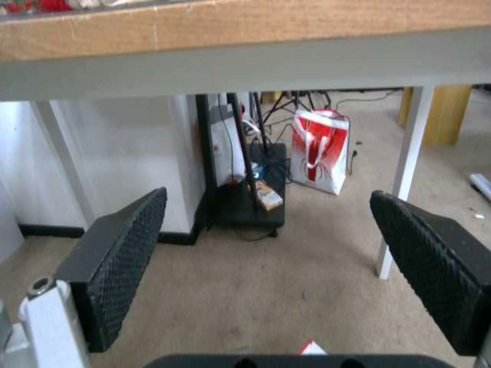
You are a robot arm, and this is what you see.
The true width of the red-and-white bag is 0.30 m.
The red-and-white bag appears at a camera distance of 1.26 m.
